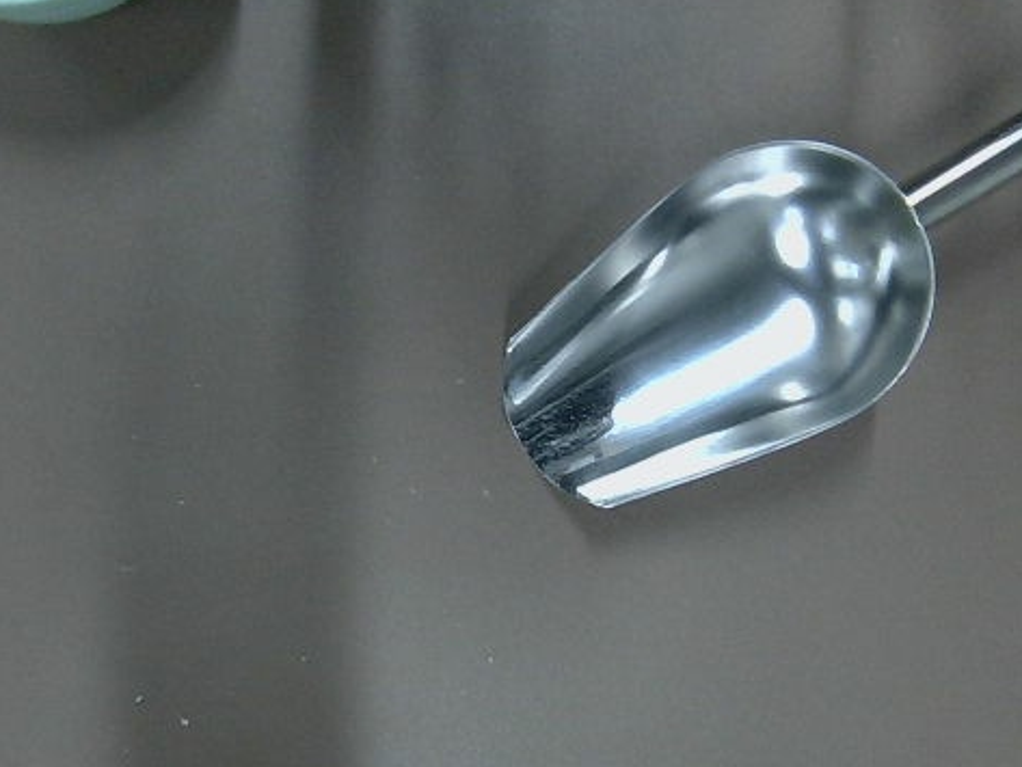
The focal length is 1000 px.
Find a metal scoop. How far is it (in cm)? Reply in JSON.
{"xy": [761, 307], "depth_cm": 33.9}
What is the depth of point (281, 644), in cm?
37.3
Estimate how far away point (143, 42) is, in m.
0.372
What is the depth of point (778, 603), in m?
0.366
